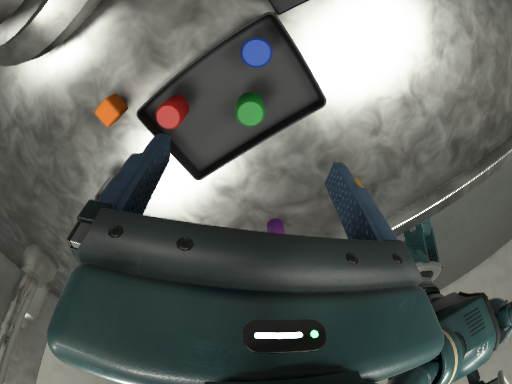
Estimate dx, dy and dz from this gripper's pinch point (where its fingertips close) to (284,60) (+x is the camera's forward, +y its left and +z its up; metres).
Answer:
(0.109, -0.039, 0.147)

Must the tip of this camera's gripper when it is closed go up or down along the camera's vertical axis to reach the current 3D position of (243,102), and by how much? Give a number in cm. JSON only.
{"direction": "up", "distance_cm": 8.3}

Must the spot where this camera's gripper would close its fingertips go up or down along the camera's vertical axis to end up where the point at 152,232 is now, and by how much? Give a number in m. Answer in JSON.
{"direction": "down", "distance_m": 0.033}

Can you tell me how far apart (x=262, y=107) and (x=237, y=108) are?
0.097 feet

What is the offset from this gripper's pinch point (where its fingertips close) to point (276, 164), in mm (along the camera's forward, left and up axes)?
(208, -34, 22)

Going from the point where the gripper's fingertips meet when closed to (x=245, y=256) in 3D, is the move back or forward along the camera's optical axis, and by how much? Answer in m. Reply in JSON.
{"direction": "back", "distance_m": 0.091}

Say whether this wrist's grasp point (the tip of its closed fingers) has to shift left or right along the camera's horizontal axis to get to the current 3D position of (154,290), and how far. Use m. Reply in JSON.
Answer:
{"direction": "left", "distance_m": 0.021}

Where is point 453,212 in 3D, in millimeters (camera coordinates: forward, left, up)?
(1777, -2075, -215)

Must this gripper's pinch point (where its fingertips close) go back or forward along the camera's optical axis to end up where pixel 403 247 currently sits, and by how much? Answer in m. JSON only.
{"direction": "back", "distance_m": 0.077}

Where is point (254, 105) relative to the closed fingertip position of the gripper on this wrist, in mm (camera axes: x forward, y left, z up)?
(104, 0, 80)

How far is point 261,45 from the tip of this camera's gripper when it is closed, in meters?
0.150

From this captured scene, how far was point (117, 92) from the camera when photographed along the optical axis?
271mm

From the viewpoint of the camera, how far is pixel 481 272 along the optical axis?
267.3 centimetres

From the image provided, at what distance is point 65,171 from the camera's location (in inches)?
13.51

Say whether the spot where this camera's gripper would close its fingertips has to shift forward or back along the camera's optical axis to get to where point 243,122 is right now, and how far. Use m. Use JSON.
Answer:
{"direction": "forward", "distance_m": 0.117}

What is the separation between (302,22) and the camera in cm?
23.0

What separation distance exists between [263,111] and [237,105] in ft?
0.104

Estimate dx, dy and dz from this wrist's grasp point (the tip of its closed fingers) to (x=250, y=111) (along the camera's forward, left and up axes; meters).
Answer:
(0.109, 0.004, 0.074)

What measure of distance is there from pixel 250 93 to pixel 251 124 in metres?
0.045

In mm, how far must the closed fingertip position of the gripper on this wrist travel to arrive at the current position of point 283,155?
206
